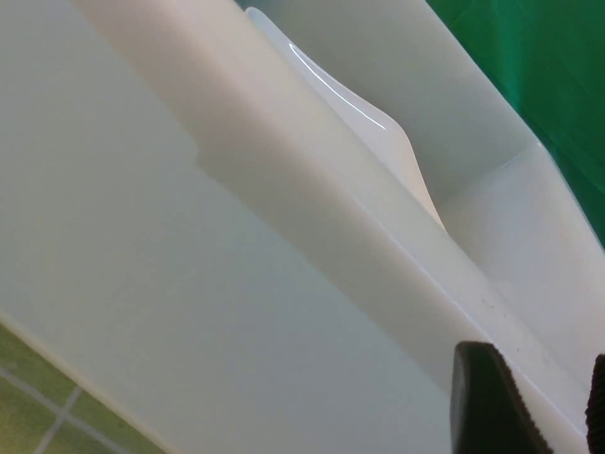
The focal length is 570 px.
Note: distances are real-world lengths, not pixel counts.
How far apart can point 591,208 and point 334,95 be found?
14.46 inches

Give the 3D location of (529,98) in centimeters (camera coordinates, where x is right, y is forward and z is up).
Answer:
(24.2, 59.7, 13.7)

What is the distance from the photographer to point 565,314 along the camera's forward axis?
355mm

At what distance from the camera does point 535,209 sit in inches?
18.15

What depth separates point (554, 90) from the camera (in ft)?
1.932

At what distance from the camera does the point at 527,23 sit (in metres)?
0.562

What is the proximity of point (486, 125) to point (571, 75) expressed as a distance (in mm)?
121

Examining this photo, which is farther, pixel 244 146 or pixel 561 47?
pixel 561 47

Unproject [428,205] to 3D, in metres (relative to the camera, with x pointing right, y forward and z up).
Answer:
(0.113, 0.505, 0.020)

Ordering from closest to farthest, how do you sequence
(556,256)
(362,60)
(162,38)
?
(162,38), (556,256), (362,60)

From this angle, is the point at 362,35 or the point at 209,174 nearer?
the point at 209,174

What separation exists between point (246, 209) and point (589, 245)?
0.351 metres

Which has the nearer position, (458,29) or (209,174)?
(209,174)

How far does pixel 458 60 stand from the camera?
1.729ft

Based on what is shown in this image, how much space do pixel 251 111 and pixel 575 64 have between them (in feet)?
1.892

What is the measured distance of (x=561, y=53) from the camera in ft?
1.872

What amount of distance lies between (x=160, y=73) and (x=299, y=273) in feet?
0.154

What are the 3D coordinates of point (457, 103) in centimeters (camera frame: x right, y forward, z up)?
(14.9, 54.1, 11.9)

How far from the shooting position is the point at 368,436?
0.483ft

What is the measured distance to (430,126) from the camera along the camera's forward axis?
1.808ft

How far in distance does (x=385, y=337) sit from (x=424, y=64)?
17.85 inches

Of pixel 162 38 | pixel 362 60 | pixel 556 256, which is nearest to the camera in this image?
pixel 162 38

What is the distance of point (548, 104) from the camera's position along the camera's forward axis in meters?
0.597
